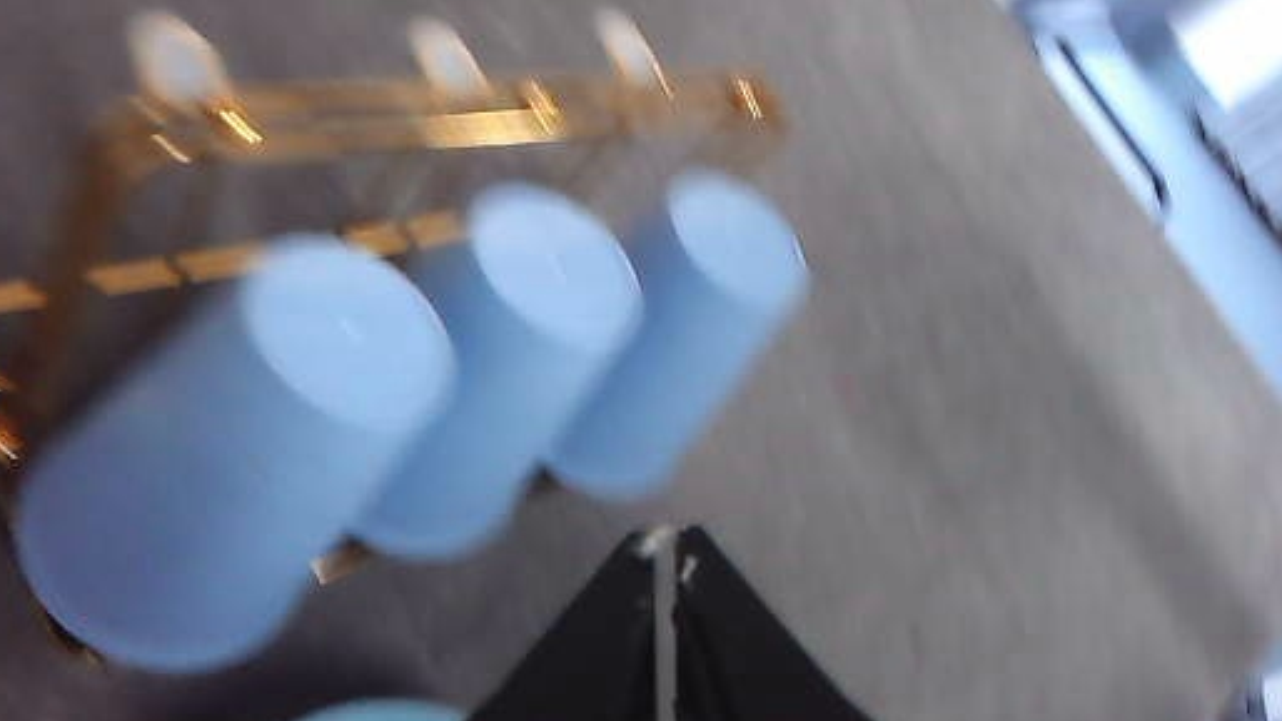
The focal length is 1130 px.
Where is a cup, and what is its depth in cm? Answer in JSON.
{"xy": [178, 512], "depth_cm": 28.2}
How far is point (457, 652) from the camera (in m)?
0.412
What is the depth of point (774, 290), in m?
0.386
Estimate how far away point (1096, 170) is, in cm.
94.3
